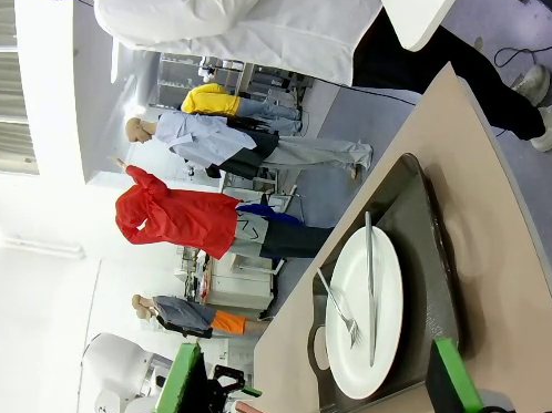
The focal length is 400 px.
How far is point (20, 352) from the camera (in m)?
4.148
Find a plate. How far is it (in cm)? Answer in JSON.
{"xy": [363, 317], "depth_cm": 60.2}
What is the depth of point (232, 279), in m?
4.619
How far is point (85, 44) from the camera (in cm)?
282.7
